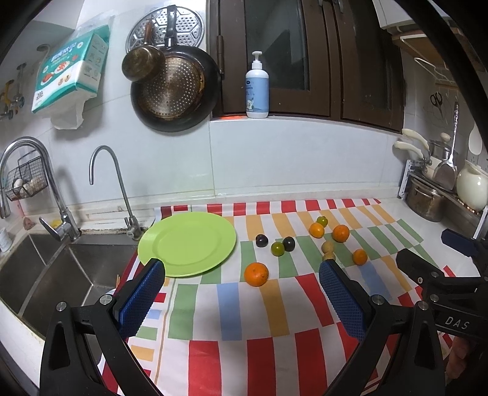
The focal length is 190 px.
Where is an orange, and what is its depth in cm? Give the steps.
Location: (256, 274)
Edge pixels: (244, 272), (268, 277)
Apparent span = √((268 - 244)² + (277 - 272)²) = 25 px
Physical span ≈ 4.0 cm
Distance from the camera = focal length · physical span / apparent span = 190 · 4.0 / 25 = 30.4 cm
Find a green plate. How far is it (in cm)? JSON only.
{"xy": [188, 242], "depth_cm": 40.2}
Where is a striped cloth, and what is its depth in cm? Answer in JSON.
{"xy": [232, 308], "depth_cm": 26.2}
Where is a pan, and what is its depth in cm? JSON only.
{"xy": [174, 88], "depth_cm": 33.8}
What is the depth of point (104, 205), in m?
0.491
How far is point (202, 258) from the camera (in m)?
0.356
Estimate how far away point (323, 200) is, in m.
0.539
